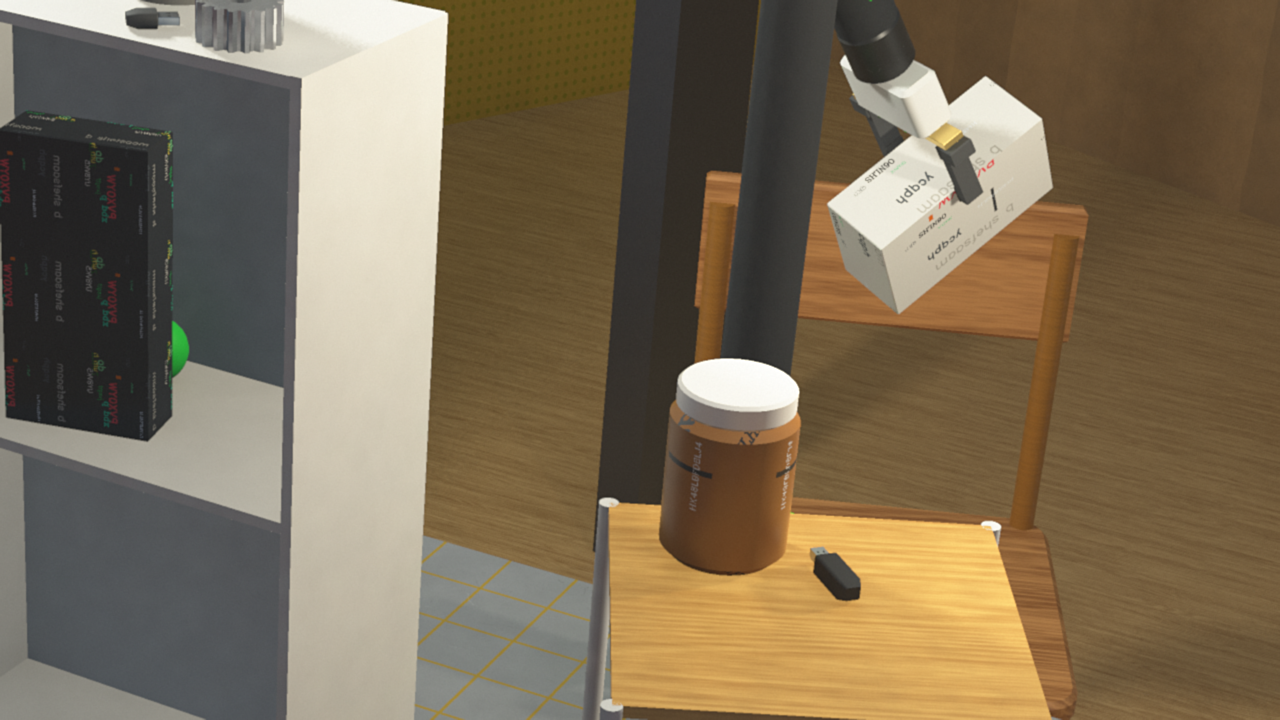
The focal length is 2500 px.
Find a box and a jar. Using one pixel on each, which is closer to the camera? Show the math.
Box: pixel (922, 207), depth: about 193.8 cm
Jar: pixel (730, 467), depth: about 133.9 cm
Comparison: 133.9 < 193.8
Answer: jar
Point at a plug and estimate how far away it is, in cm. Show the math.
Pixel: (150, 18)
Edge pixels: (125, 18), (179, 18)
Size in the image = 179 - 125 = 54 px
Actual size: about 2.9 cm
Distance = focal length * actual size / size in the image = 2500 * 2.9 / 54 = 134.3 cm
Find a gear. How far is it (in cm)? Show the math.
Pixel: (239, 24)
Edge pixels: (195, 27), (283, 27)
Size in the image = 283 - 195 = 88 px
Actual size: about 4.7 cm
Distance = focal length * actual size / size in the image = 2500 * 4.7 / 88 = 133.5 cm
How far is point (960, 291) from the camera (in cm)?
278.5
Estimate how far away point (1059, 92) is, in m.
5.646
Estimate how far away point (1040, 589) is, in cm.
275.6
